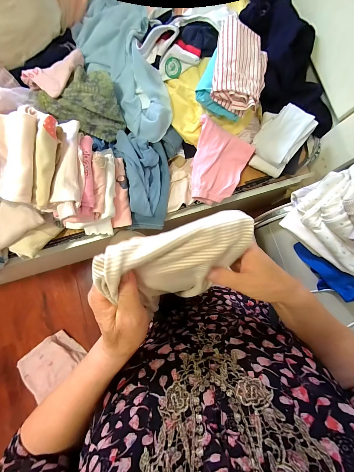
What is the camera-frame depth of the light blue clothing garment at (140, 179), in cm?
64.0
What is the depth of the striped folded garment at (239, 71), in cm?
55.0
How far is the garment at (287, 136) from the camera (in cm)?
65.4
